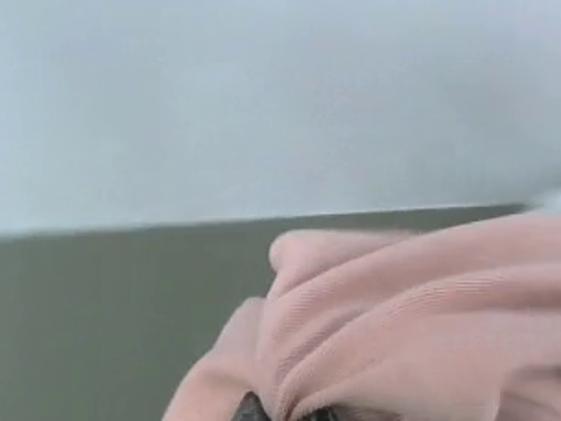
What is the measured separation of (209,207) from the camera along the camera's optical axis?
557 mm

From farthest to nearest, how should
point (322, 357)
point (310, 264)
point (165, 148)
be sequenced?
point (165, 148), point (310, 264), point (322, 357)

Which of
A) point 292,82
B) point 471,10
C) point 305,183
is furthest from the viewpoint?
point 305,183

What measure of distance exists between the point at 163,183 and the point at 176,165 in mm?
27

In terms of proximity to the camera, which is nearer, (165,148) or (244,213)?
(165,148)

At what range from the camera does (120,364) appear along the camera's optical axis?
1.686 feet

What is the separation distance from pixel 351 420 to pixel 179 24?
30.0 cm

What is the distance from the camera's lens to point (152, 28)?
1.305 ft

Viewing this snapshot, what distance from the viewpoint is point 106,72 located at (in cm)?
42.5

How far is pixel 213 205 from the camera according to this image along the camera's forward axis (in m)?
0.555

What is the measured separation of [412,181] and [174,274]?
0.190 meters

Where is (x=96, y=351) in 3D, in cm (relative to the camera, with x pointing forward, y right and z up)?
(51.9, -13.3, -10.2)

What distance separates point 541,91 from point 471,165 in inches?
3.30

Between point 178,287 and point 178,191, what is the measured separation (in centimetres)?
7.1

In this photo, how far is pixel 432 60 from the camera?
0.422 m

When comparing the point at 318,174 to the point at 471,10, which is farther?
the point at 318,174

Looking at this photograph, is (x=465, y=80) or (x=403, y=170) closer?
(x=465, y=80)

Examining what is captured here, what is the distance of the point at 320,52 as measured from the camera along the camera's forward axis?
0.415 m

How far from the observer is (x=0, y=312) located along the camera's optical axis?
1.765 feet

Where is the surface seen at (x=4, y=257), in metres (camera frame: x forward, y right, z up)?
(0.561, -0.211, -0.037)

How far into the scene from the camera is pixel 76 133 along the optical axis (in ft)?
1.555

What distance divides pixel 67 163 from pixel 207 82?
0.129m

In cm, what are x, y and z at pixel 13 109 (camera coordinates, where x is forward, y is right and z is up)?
(45.3, -16.1, 5.9)
